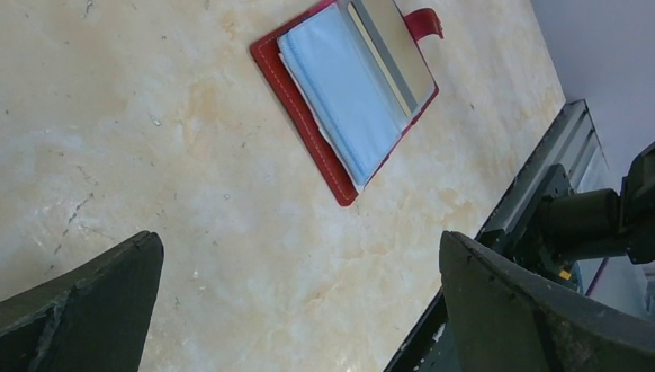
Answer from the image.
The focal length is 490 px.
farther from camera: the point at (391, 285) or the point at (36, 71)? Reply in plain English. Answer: The point at (391, 285), it's more distant.
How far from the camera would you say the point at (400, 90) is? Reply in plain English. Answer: It's about 13.2 inches away.
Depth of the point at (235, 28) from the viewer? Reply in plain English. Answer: Approximately 9.7 inches.
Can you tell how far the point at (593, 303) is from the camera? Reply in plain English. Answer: Roughly 3.7 inches from the viewpoint.
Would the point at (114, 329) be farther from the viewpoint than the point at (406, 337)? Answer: No
